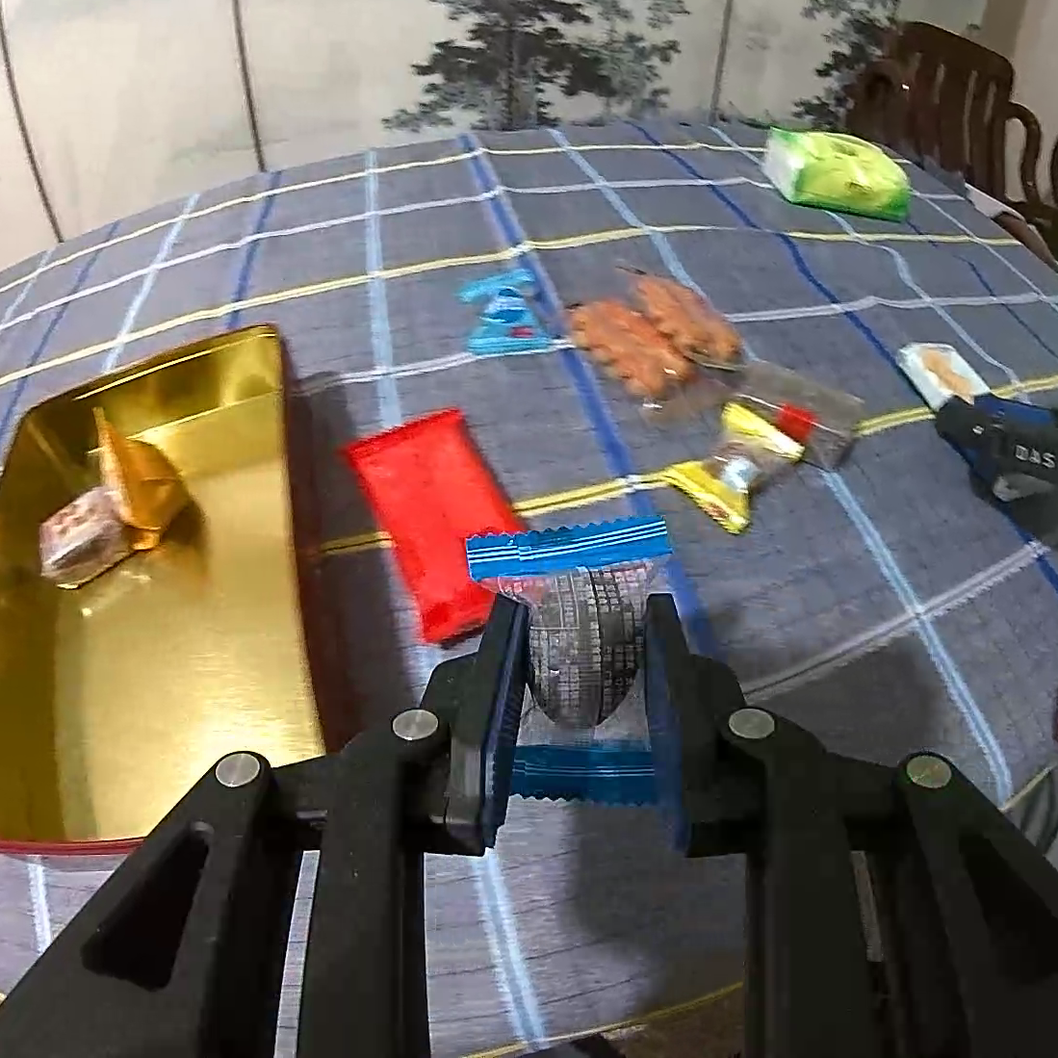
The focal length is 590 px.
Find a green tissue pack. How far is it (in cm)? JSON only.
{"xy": [816, 168], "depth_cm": 47.5}
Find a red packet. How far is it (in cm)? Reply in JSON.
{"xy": [431, 490], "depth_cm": 25.0}
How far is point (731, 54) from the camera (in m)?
1.068
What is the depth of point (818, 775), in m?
0.063
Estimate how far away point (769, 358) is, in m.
0.342
